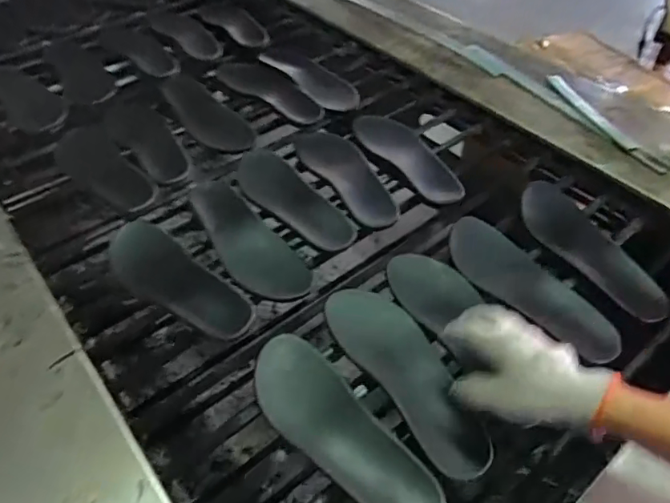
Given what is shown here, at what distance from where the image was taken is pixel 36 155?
0.939 metres

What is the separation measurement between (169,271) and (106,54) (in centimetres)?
62.7

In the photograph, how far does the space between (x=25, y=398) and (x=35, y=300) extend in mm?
149

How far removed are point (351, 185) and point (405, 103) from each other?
0.830ft

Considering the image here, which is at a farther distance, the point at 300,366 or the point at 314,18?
the point at 314,18

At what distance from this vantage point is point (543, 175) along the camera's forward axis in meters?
0.878

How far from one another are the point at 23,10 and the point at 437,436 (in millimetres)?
1490

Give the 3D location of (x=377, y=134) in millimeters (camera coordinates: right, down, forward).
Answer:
(74, -205, 913)

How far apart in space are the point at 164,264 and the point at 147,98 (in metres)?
0.460

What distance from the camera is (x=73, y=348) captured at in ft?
2.054

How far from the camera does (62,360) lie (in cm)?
61.1

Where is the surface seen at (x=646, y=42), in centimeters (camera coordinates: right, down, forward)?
(74.7, -50.1, 125.3)

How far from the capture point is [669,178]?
80.4 centimetres

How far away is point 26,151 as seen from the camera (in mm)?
935

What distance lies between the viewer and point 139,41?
1.216 m

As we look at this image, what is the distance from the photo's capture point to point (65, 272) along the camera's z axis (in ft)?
3.486

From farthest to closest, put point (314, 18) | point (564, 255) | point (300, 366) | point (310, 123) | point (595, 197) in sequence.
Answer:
1. point (314, 18)
2. point (310, 123)
3. point (595, 197)
4. point (564, 255)
5. point (300, 366)

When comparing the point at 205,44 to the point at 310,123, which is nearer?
the point at 310,123

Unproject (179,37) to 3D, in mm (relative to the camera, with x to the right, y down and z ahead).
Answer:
(-351, -486, 1183)

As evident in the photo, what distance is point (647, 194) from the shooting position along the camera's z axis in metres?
0.795

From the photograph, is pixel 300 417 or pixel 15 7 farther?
pixel 15 7

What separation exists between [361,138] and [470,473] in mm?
577

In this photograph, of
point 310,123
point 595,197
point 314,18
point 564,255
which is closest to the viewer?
point 564,255
